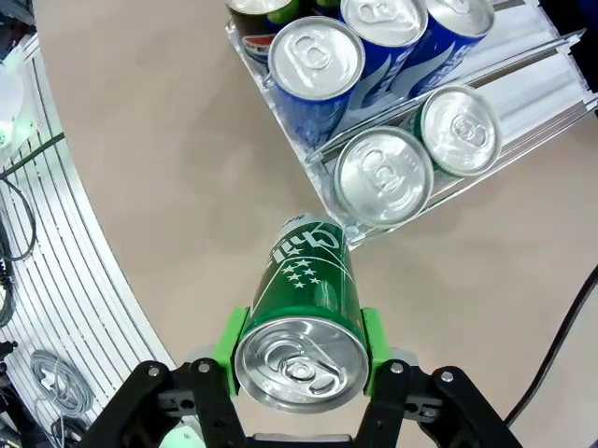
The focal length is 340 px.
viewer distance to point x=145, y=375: 9.4 cm
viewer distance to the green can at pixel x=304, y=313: 10.1 cm
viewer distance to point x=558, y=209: 29.7 cm
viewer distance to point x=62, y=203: 46.5 cm
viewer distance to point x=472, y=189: 30.2 cm
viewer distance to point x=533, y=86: 28.6 cm
